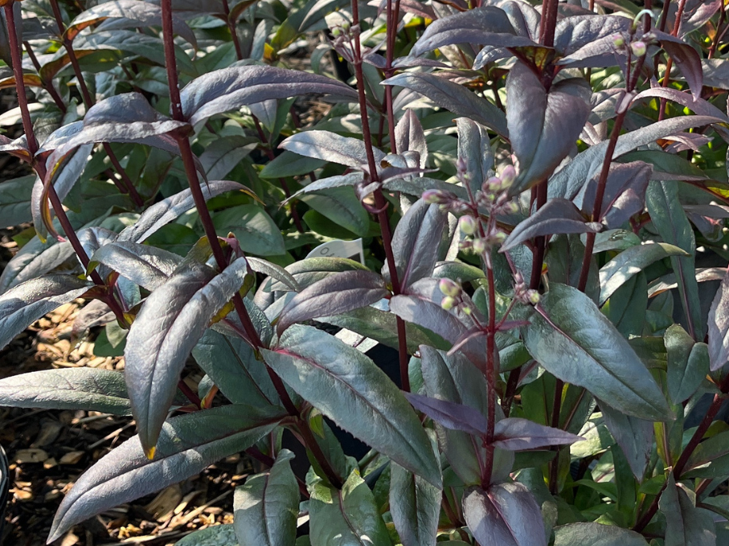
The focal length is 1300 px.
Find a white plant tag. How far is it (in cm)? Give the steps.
Location: (339, 250)
Opposite edges: (306, 254), (362, 249)
Span in the image = √((362 − 306)² + (254 − 249)²) = 56 px
Actual span ≈ 3.0 cm
Distance = focal length × actual span ÷ span in the image = 1300 × 3.0 ÷ 56 = 69.6 cm
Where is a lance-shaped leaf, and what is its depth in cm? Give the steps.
Location: (168, 462)
Opposite edges: (51, 527), (272, 409)
Span in the image = √((272 − 51)² + (527 − 409)²) = 251 px
Actual span ≈ 11.0 cm
Distance = focal length × actual span ÷ span in the image = 1300 × 11.0 ÷ 251 = 57.0 cm
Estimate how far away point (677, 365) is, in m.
0.581
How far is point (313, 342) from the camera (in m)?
0.555
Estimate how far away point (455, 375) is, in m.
0.564
